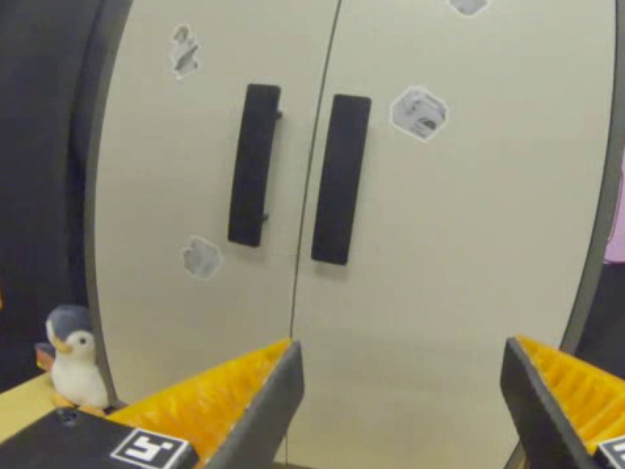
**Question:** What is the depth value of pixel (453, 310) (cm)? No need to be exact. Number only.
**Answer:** 32

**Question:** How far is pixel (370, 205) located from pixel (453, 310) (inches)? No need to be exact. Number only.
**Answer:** 5

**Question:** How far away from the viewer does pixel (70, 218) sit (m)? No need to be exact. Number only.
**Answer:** 1.19

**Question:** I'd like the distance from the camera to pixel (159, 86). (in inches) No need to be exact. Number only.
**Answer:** 15

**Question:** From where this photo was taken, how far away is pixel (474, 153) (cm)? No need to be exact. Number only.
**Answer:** 28

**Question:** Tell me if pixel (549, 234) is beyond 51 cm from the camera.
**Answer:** No.

